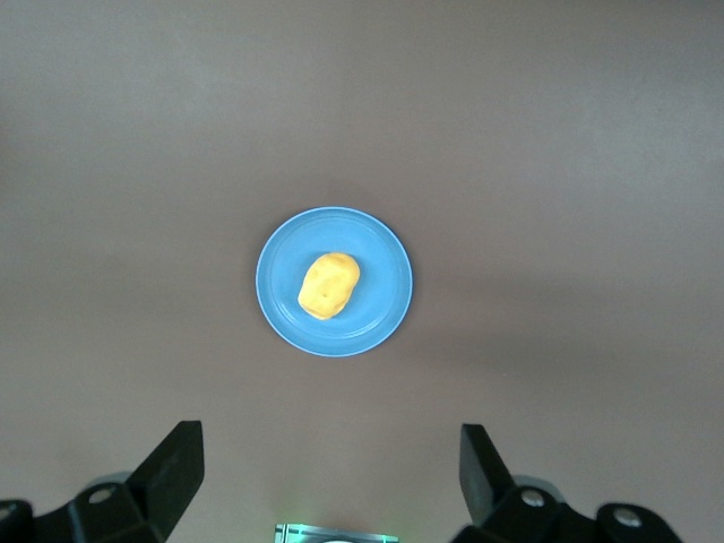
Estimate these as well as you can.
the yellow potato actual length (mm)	87
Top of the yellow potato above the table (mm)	50
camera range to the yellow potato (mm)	530
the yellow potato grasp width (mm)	58
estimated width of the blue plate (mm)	199
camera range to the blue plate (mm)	580
